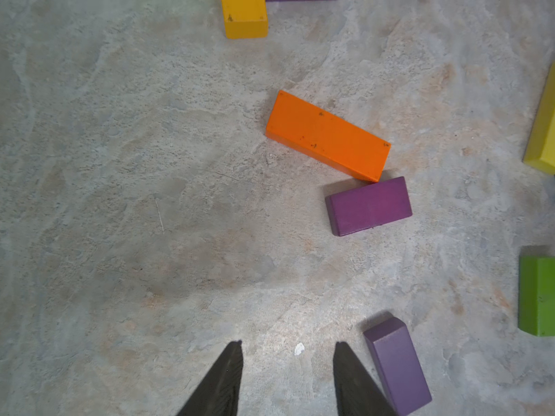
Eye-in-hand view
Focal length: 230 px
Depth estimate for point (64,52), please.
Answer: 16.3 cm
I want to know how far point (64,52) is from point (27,305).
Answer: 15.5 cm
what is distance of point (485,295) to the camera
Answer: 18.1 cm
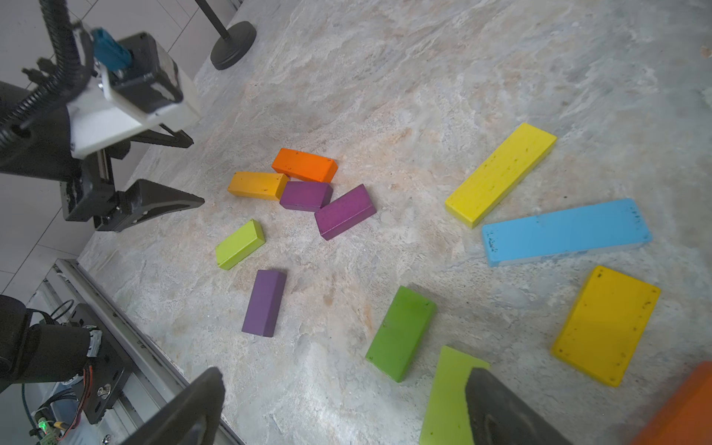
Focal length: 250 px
Depth estimate for point (64,160), please.
Answer: 18.9 cm
I want to know how far point (418,279) is from point (281,234).
Answer: 16.7 cm
what is distance of point (575,180) to the camera
Answer: 19.2 cm
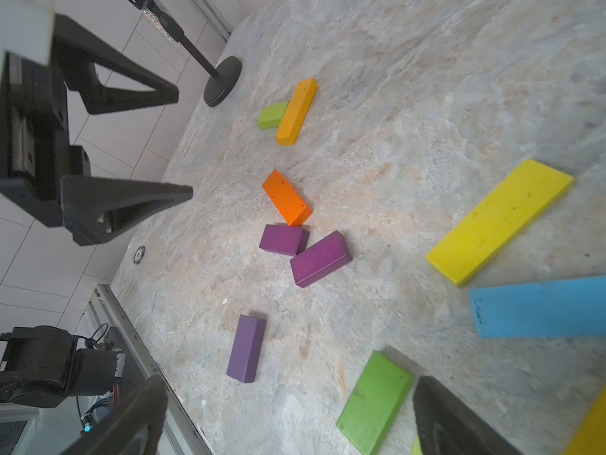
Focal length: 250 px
Depth estimate for point (334,246), please.
Answer: 25.0 cm
I want to know how far point (365,49) is from point (43,171).
Answer: 36.9 cm
what is distance of point (43,171) to the camera
Answer: 16.2 cm
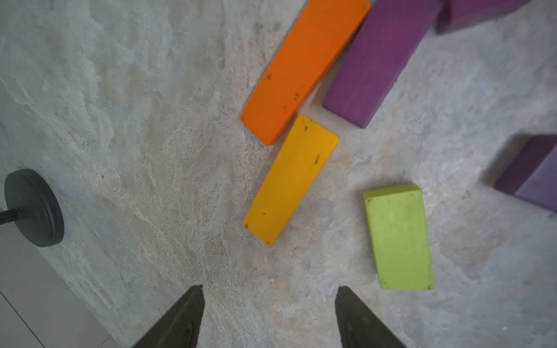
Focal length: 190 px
Depth estimate for point (221,285), please.
Answer: 19.7 cm
I want to know how far point (187,139) is from point (170,179).
Answer: 4.4 cm
what is distance of point (381,121) to the camera
Answer: 11.8 cm
